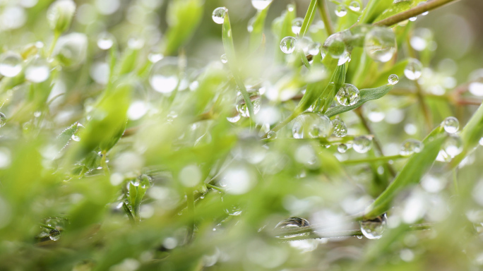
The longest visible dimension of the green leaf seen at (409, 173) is 0.5 in.
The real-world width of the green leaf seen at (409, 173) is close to 0.1 in.
